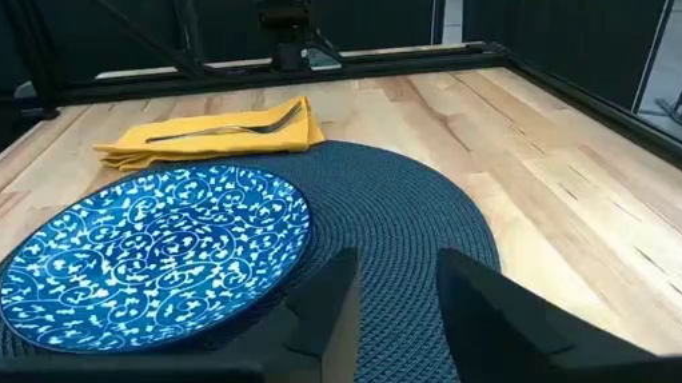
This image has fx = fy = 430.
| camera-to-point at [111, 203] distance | 382 millimeters |
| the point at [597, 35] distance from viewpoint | 1557 millimeters |
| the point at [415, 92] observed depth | 635 millimeters |
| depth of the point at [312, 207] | 386 millimeters |
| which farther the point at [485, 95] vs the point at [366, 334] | the point at [485, 95] |
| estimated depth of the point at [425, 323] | 270 millimeters |
